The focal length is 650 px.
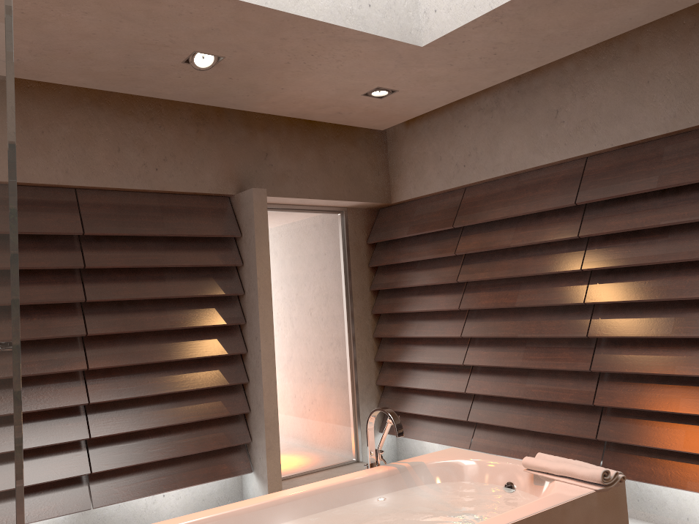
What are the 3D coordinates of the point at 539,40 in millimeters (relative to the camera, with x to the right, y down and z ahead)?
(968, -1131, 3294)

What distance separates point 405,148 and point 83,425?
2.95 metres

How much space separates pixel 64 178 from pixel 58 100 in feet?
1.48

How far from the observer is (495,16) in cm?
298

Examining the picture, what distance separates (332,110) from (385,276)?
58.3 inches

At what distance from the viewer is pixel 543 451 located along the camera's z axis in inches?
155

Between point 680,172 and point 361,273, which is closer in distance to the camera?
point 680,172

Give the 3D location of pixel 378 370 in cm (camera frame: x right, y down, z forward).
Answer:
(24, 88, 523)

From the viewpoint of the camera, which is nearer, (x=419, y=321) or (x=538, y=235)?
(x=538, y=235)

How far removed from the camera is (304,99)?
4.00 meters

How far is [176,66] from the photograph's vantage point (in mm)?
3353

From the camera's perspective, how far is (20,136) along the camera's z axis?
3.60 m

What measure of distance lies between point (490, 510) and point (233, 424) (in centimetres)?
216

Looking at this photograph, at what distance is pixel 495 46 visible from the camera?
334cm

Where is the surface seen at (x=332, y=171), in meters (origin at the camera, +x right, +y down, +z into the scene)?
(-0.13, -0.67, 4.83)

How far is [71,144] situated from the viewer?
3.76 meters

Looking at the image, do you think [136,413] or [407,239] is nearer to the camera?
[136,413]

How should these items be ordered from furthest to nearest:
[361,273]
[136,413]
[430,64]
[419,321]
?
[361,273], [419,321], [136,413], [430,64]

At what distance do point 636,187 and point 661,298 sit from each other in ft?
1.95

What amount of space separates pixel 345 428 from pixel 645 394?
2350mm

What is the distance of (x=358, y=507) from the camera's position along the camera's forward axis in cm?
257

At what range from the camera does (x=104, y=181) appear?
12.6ft

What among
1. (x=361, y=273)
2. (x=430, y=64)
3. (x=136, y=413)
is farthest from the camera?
(x=361, y=273)
